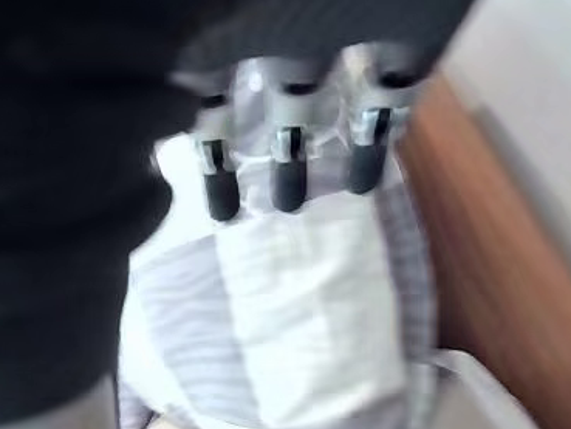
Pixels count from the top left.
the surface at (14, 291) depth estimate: 6.0cm
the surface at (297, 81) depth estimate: 14.9cm
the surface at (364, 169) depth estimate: 19.1cm
